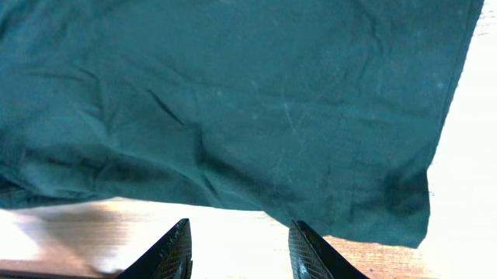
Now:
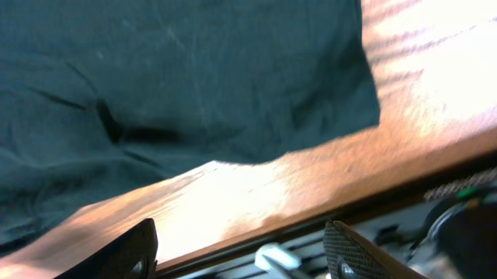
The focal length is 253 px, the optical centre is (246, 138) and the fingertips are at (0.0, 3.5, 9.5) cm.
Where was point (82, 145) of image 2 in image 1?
[168, 152]
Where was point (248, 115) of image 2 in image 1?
[312, 191]
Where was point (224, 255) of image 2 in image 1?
out of view
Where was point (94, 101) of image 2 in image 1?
[192, 122]
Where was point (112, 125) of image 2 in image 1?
[200, 148]
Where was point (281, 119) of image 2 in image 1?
[340, 206]
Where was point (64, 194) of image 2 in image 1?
[124, 182]
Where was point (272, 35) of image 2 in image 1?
[361, 142]
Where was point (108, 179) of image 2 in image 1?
[166, 185]
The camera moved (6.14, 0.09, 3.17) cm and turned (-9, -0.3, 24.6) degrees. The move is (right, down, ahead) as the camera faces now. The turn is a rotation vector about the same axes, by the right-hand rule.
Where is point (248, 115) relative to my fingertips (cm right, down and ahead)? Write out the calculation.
Same point in image 1: (312, 191)
Lens distortion: small
Without the rotation = (312, 191) rotated by (9, 0.3, -24.6) degrees = (320, 120)
Disparity in x = 320 − 248 = 72 px
Pixels from centre = 320 − 246 = 74 px
Depth = (focal length × move right − pixels from centre × move ahead) / disparity = (253 × 6.14 − 74 × 3.17) / 72 = (1553.42 − 234.58) / 72 = 1318.84 / 72 = 18.3 cm
Right of the camera = (x − centre x) × depth / focal length = (248 − 246) × 18.3 / 253 = 0.1 cm
Down from the camera = (y − centre y) × depth / focal length = (115 − 138) × 18.3 / 253 = -1.7 cm
From the fingertips = (right, down, depth) − fingertips = (0.1, -1.7, 18.3) − (0.0, 3.5, 9.5) = (0.1, -5.2, 8.8) cm
If I closed now, would that point be between the fingertips? no
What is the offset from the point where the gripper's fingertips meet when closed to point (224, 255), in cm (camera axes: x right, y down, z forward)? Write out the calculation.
Same point in image 1: out of view, so can't triangulate
Depth ≈ 27.1 cm
Right of the camera = (x − centre x) × depth / focal length = (224 − 246) × 27.1 / 253 = -2.4 cm
Down from the camera = (y − centre y) × depth / focal length = (255 − 138) × 27.1 / 253 = 12.5 cm
From the fingertips = (right, down, depth) − fingertips = (-2.4, 12.5, 27.1) − (0.0, 3.5, 9.5) = (-2.4, 9.0, 17.6) cm
If I closed now, would that point be between the fingertips? no
